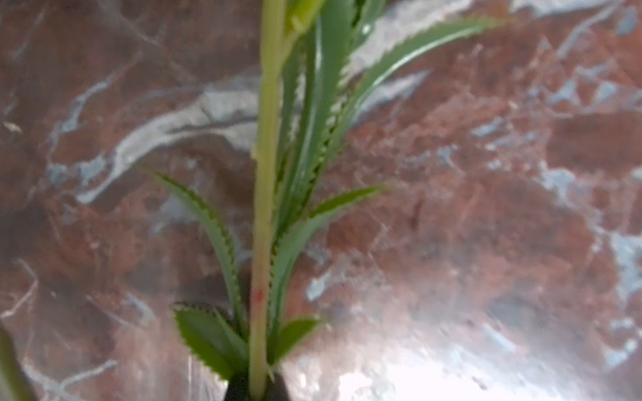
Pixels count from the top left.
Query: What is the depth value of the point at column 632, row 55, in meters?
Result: 0.090 m.
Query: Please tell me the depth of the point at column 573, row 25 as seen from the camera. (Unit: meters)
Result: 0.088 m.
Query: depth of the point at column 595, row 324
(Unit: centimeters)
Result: 10.6 cm.
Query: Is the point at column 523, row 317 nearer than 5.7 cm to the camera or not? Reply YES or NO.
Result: NO.
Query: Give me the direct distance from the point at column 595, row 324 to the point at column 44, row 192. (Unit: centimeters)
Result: 13.7 cm.
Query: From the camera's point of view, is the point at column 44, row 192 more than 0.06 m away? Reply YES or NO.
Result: YES.
